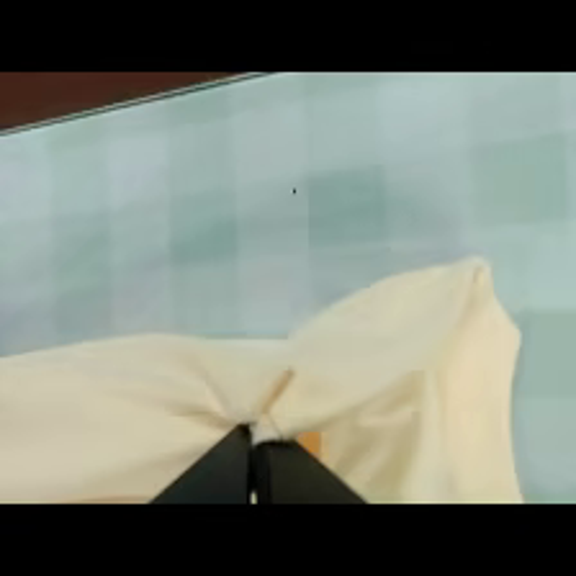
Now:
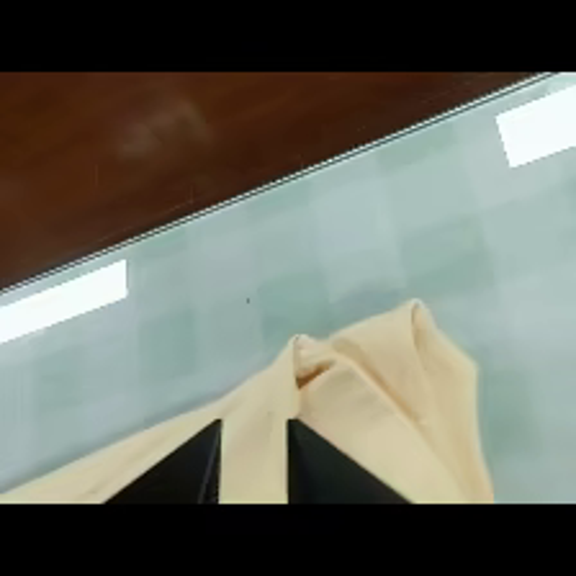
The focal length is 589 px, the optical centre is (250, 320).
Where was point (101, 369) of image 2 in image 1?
[119, 243]
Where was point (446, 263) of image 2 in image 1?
[501, 184]
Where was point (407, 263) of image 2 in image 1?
[460, 177]
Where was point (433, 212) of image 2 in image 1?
[498, 121]
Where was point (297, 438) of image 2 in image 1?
on the gripper
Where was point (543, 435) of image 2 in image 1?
[562, 373]
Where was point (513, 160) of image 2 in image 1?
out of view
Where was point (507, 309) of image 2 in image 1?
[555, 245]
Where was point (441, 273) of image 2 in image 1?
[494, 195]
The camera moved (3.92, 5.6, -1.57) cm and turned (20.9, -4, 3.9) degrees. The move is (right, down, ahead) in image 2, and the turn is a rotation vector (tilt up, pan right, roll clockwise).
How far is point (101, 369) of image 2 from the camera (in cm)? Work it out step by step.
Same point in image 1: (119, 243)
Lens distortion: small
Corrected for the turn = (119, 243) rotated by (-20.9, 4, -3.9) degrees = (162, 468)
Disparity in y = 468 - 369 = 99 px
Pixels from centre = 468 - 320 = 148 px
Depth = (focal length * move down - pixels from centre * move ahead) / disparity = (589 * 5.6 - 148 * (-1.57)) / 99 = (3298.4 - (-232.36)) / 99 = 3530.76 / 99 = 35.7 cm
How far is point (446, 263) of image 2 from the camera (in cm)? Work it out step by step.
Same point in image 1: (501, 184)
Lens distortion: small
Corrected for the turn = (501, 184) rotated by (-20.9, 4, -3.9) degrees = (543, 382)
Disparity in y = 382 - 263 = 119 px
Pixels from centre = 382 - 320 = 62 px
Depth = (focal length * move down - pixels from centre * move ahead) / disparity = (589 * 5.6 - 62 * (-1.57)) / 119 = (3298.4 - (-97.34)) / 119 = 3395.74 / 119 = 28.5 cm
